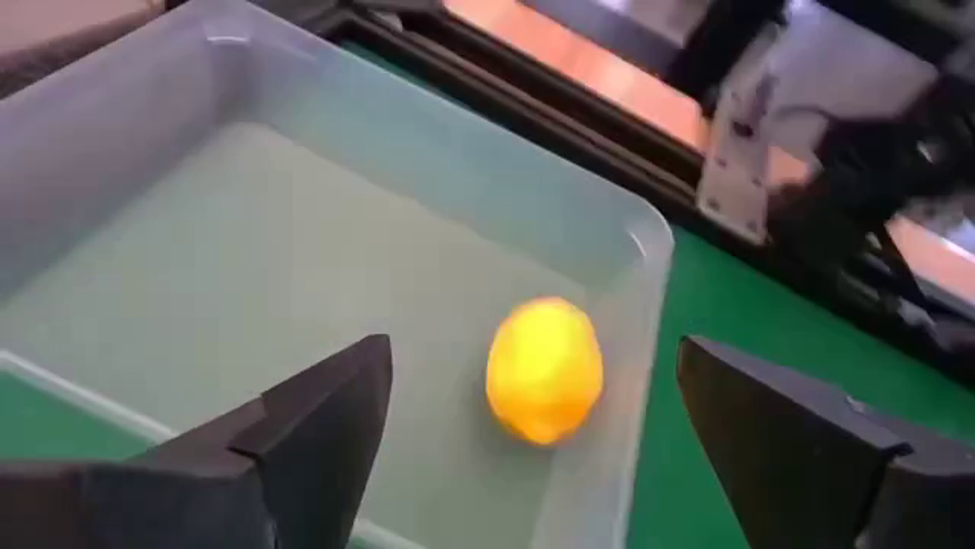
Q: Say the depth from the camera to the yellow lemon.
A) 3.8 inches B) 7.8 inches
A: B
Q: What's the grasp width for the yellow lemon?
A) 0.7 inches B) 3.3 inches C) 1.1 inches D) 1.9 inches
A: D
